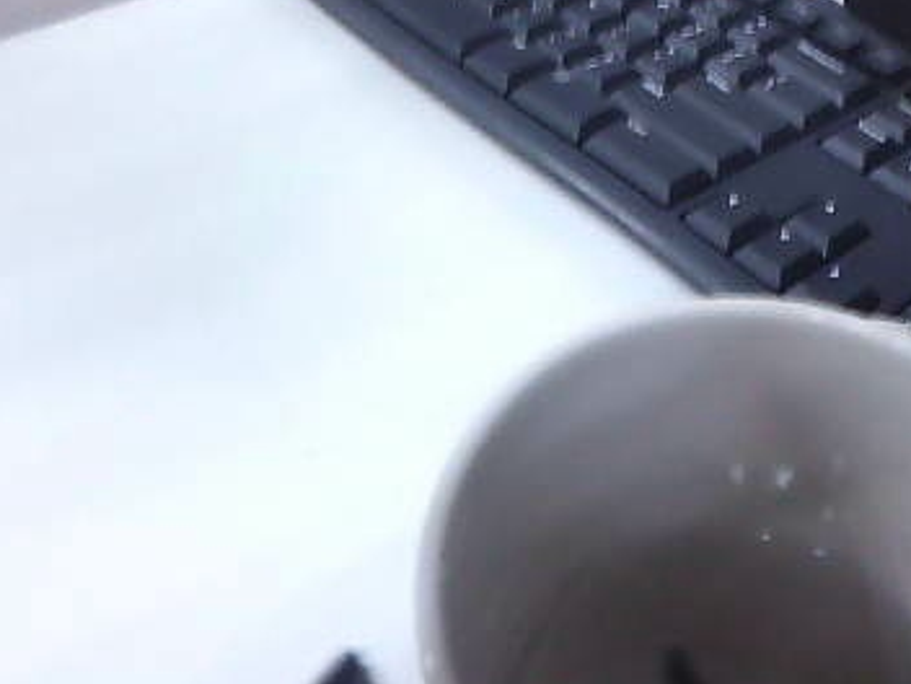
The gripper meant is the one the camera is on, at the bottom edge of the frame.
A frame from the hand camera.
How far should the hand move laterally to line up with the cup? Use a full sentence. Answer: Laterally, the cup lies away from the gripper tips by 3.2 centimeters right.
The keyboard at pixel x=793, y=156, left of the hand or right of it? Use a full sentence. Answer: With respect to the fingers, the keyboard is located on the right.
What's the camera's distance to the keyboard? Use a full sentence. Answer: Looking through the camera, the keyboard is about 34.6 centimeters away.
Give me the range from the camera to the cup. Use a full sentence. Answer: Looking through the camera, the cup is about 18.0 centimeters away.
